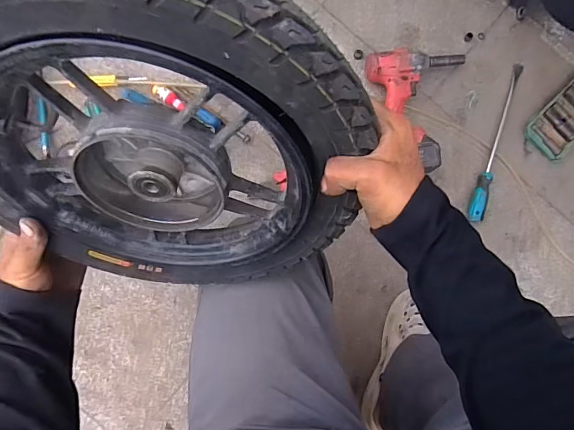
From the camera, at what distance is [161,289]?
32.54 inches

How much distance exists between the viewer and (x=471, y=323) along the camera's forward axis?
12.34 inches

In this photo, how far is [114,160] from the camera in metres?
0.393

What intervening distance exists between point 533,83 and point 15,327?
97.4 cm

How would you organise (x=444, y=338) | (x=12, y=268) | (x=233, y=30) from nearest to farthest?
(x=233, y=30) → (x=444, y=338) → (x=12, y=268)

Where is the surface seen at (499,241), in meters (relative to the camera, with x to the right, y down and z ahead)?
(0.441, 0.055, 0.842)

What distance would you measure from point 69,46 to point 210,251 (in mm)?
250

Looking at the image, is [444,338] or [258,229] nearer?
[444,338]

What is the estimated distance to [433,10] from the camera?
88.1cm

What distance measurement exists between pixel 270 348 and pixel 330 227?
0.172m

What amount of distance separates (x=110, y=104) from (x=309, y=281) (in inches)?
11.82

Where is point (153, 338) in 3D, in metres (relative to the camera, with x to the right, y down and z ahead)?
(-0.252, 0.235, 0.821)

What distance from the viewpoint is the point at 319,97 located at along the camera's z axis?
27.6cm

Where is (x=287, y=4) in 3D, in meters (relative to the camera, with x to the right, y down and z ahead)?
(0.000, -0.126, 0.253)

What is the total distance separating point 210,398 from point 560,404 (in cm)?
34.5

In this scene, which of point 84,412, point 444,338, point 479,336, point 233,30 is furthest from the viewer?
point 84,412

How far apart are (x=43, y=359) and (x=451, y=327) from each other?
0.386 metres

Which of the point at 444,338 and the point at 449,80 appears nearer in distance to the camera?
the point at 444,338

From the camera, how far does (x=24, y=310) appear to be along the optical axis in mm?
433

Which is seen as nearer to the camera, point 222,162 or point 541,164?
point 222,162

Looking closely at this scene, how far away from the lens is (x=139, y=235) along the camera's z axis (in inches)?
18.08

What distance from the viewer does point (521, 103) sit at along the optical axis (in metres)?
0.851

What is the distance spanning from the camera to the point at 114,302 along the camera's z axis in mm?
828
